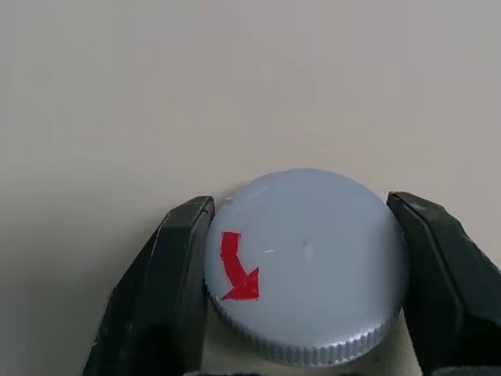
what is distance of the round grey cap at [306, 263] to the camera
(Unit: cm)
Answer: Approximately 10 cm.
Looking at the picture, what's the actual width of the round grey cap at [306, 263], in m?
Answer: Approximately 0.05 m.
